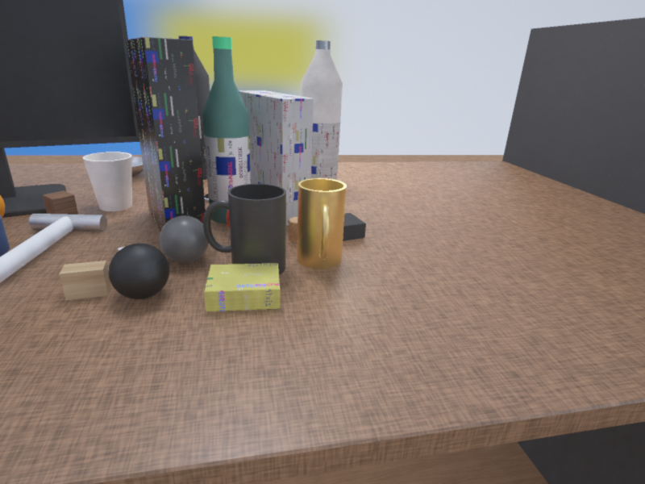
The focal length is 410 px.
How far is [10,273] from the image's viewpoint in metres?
0.524

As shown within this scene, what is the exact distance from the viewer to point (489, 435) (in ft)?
1.149

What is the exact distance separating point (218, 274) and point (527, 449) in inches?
49.65

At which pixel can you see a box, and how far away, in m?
[168, 126], 0.570 m

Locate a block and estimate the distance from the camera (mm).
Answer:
(85,280), 485 mm

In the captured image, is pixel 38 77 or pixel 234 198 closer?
pixel 234 198

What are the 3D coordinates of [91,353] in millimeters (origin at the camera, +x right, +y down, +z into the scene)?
(-227, 110, 403)

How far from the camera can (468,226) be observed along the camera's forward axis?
2.536ft

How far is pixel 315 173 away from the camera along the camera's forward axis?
897 mm

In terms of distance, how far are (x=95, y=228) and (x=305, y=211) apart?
14.28 inches

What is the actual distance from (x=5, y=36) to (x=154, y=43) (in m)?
0.369

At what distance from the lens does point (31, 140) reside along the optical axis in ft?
2.493

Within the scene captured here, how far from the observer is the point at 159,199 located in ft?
2.088

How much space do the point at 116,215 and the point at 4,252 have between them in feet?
0.619

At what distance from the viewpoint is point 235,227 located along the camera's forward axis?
0.530 meters

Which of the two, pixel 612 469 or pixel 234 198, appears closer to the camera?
pixel 234 198

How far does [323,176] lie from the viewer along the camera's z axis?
2.957 ft

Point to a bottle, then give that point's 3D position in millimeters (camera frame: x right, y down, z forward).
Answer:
[225,131], at (-159, -181, 670)

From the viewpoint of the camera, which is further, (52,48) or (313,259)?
(52,48)

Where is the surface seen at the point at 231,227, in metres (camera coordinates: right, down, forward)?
(-0.119, -0.019, 0.539)
